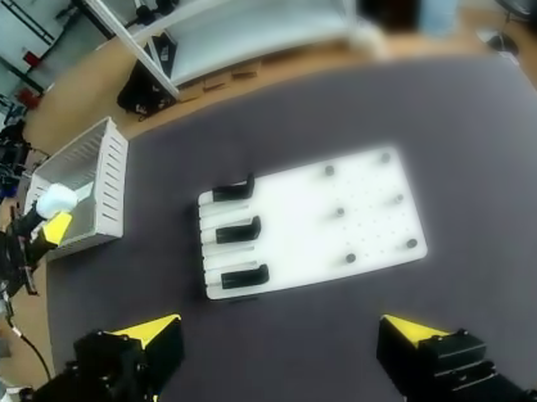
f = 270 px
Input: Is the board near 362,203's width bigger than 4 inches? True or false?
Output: true
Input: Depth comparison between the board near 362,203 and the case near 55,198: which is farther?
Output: the board
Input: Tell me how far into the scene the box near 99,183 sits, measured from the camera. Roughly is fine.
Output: about 15 inches
